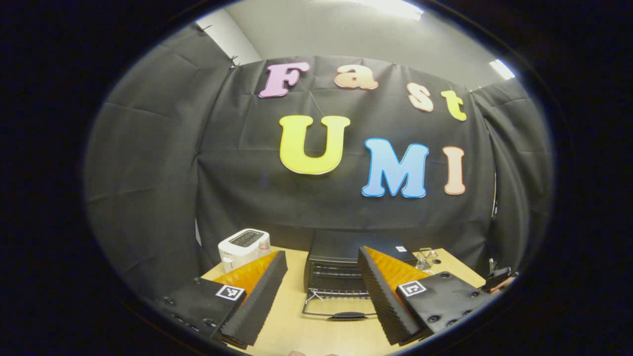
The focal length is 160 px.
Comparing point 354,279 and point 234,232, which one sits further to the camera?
point 234,232

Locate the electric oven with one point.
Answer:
[346, 267]

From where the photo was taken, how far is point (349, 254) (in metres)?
0.44

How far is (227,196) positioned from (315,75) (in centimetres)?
97.1

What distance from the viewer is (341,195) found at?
758mm

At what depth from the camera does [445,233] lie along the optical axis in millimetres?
705

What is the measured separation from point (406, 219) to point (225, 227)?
1032 mm

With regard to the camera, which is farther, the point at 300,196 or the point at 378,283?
the point at 300,196

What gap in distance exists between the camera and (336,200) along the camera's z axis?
76.1 cm

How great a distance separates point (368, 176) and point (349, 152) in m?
0.16

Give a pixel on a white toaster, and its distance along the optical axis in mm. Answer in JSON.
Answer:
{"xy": [244, 245], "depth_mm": 489}

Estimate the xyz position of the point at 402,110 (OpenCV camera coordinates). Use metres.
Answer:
(0.483, -0.458, 0.717)

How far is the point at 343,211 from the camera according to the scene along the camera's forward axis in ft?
2.50

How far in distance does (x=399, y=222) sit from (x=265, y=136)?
87.6 centimetres

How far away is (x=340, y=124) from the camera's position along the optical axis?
75.0 cm

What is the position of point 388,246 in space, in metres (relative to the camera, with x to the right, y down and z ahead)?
(0.256, 0.265, 0.481)

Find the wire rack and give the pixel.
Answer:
[426,258]

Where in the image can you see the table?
(296,331)

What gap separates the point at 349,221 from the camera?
2.499ft

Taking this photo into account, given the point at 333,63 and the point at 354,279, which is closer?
the point at 354,279

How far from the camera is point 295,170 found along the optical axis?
2.497 ft
